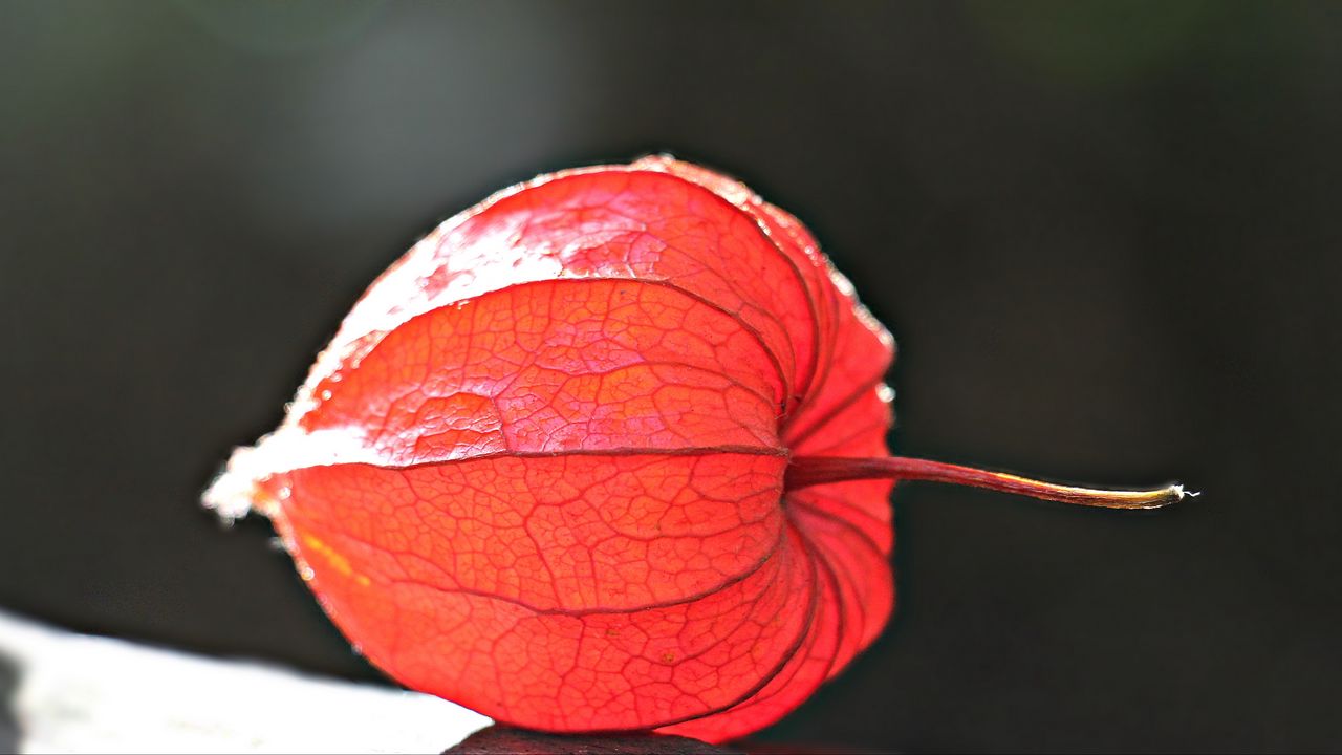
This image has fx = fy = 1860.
depth reading for point (603, 645)	5.3in
viewer distance to the red physalis husk	5.1in
camera range to point (731, 376)	5.4in
point (546, 432) depth from viewpoint	5.2in
camera-to-point (327, 518) distance	5.5in
